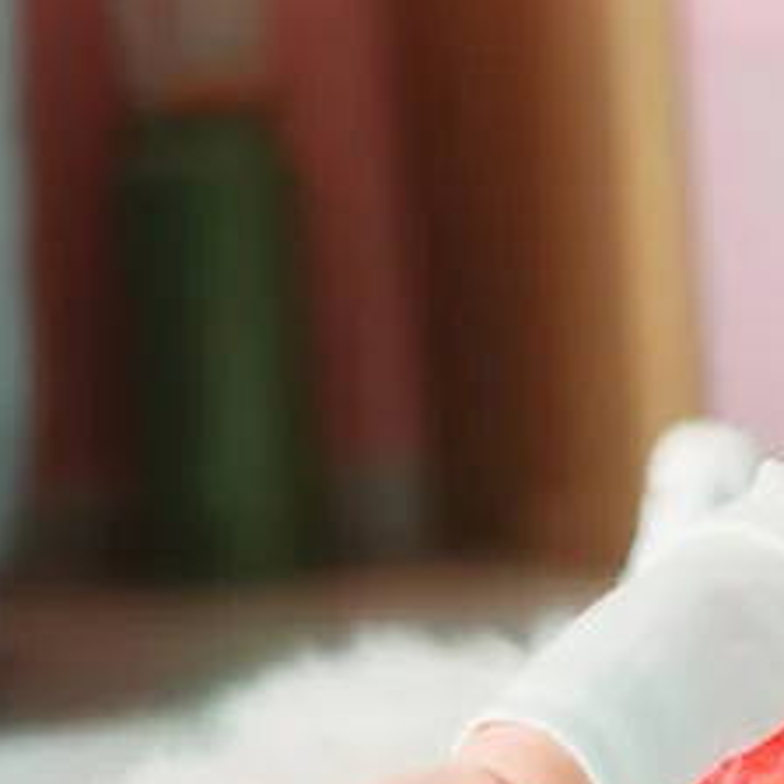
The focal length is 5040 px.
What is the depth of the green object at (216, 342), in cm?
277.8
